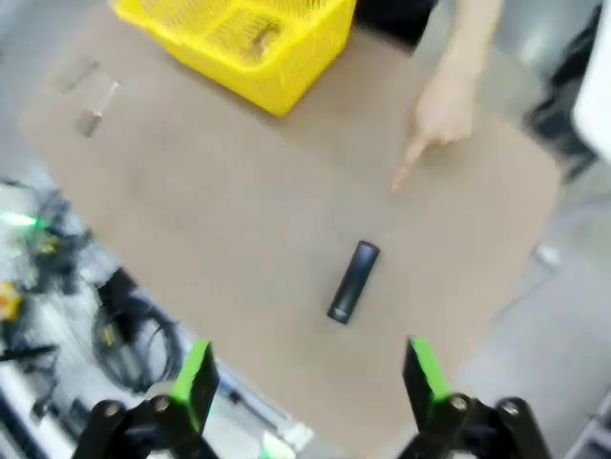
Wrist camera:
Which has the larger depth value, the spot at pixel (587,362) or the spot at pixel (376,72)?
Answer:
the spot at pixel (587,362)
From where the camera stands, is the spot at pixel (400,76) or the stapler @ (352,279) closer?
Answer:
the stapler @ (352,279)
How far apart, point to point, are the spot at pixel (51,284) and the stapler @ (352,279)?
Answer:
77.4 cm
Find the distance between the spot at pixel (477,15) and the camera.
Answer:
34.6 cm
Camera distance of the spot at pixel (312,208)?
Answer:
51.7 cm
Let me know the depth of the spot at pixel (51,284).
Answer:
72.4 cm
depth of the spot at pixel (460,278)
Answer:
47.4 cm
